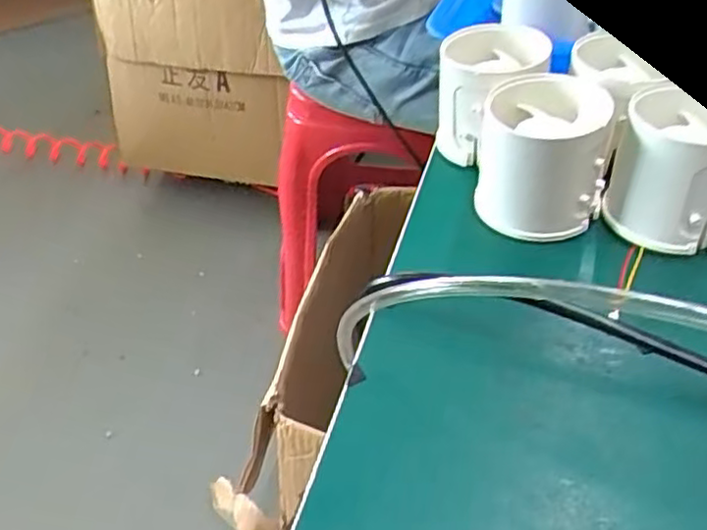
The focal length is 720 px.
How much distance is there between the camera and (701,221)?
289 mm

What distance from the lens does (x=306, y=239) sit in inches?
48.58

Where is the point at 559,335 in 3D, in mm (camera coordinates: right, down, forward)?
(75, 26, 262)

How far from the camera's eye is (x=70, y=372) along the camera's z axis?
130.6cm

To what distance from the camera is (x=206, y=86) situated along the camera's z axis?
1.410 metres

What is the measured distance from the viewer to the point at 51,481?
1057mm

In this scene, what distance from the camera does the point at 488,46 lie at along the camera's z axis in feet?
1.211

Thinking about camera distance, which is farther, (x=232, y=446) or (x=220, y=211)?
(x=220, y=211)

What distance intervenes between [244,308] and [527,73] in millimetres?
1104

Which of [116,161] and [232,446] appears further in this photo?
[116,161]

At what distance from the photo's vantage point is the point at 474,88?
0.330 meters

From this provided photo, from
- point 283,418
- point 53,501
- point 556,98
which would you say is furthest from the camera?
point 53,501

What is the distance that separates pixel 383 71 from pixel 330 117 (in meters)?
0.140

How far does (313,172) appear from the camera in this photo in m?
1.123

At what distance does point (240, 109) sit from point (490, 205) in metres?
1.161

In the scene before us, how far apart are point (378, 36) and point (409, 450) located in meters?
0.681

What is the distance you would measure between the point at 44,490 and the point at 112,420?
0.593 feet

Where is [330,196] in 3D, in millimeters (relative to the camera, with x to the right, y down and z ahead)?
(-47, -140, 1469)

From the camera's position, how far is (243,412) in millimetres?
1129

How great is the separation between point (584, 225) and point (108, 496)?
91.8 cm

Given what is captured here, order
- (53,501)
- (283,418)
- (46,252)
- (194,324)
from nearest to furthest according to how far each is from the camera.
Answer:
(283,418) < (53,501) < (194,324) < (46,252)

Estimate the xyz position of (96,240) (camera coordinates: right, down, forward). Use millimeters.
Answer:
(-549, -51, 1531)
